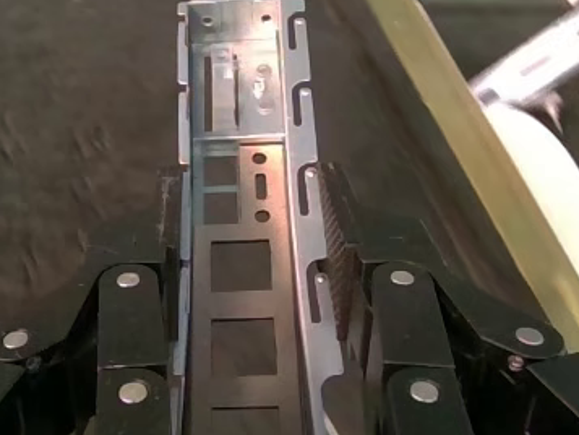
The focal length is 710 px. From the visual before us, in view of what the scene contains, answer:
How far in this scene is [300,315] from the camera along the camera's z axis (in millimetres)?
149

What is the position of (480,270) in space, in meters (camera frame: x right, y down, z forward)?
(0.087, 0.024, 0.338)

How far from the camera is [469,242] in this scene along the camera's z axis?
34.2 cm

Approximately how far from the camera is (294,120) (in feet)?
0.591

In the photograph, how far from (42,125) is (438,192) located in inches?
7.45

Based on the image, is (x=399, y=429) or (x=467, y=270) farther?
(x=467, y=270)

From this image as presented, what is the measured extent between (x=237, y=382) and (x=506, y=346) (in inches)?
2.17

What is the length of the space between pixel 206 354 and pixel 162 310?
0.033 metres

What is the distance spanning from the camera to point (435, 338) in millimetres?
109

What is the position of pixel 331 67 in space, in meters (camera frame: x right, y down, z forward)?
(0.020, -0.074, 0.349)

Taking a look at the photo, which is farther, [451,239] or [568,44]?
[568,44]

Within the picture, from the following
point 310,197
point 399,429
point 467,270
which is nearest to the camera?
point 399,429

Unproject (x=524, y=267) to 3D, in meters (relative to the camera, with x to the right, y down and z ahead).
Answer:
(0.112, 0.023, 0.357)

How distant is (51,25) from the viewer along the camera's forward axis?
267mm

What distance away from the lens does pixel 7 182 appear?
0.226m

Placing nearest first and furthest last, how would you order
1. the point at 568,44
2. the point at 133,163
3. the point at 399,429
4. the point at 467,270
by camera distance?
the point at 399,429 < the point at 133,163 < the point at 467,270 < the point at 568,44

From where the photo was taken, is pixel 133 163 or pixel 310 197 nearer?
pixel 310 197

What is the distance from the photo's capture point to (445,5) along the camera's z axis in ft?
3.905

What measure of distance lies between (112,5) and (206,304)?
18.4cm

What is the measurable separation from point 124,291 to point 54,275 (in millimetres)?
115

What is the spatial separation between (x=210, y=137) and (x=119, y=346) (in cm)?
8.4

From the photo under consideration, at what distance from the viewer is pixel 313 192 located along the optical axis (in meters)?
0.167

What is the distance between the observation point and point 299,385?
0.144 metres
